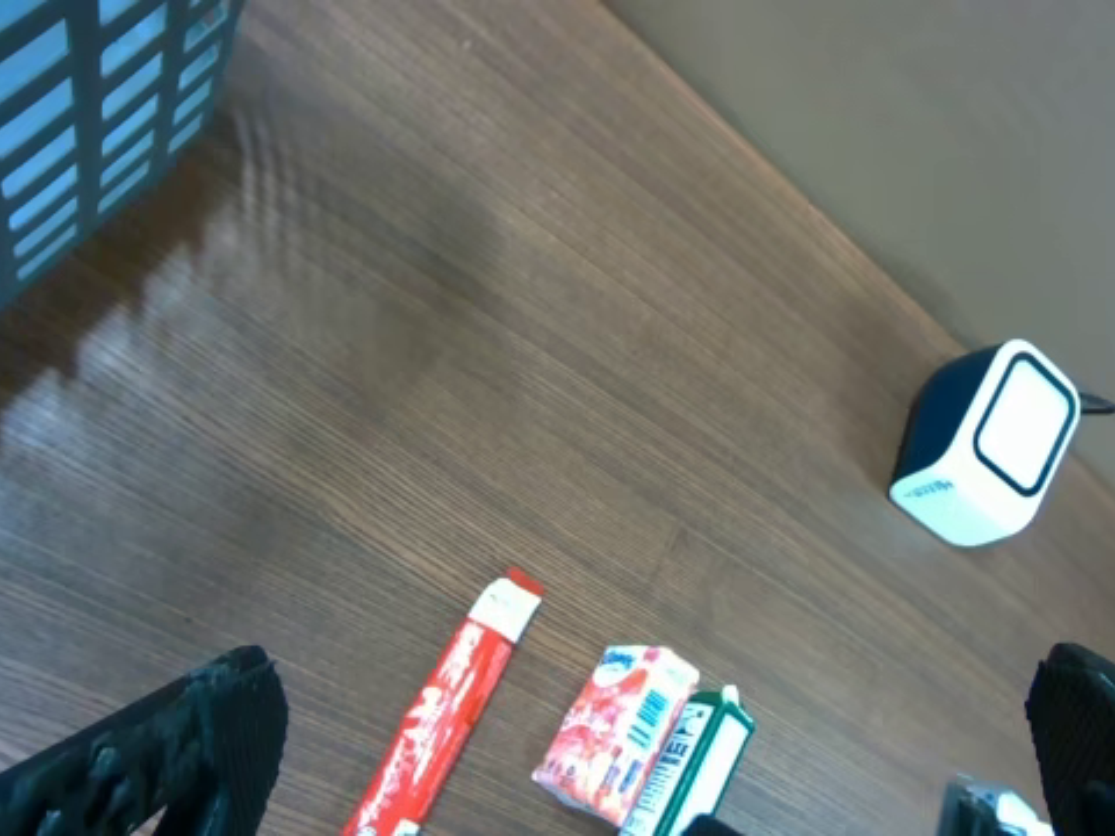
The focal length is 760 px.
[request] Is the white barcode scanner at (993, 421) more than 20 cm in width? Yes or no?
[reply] no
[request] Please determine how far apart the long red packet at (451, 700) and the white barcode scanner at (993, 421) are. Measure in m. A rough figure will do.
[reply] roughly 0.37 m
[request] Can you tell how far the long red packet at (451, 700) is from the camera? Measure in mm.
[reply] The depth is 331 mm.
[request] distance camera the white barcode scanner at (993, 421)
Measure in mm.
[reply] It's about 491 mm away.
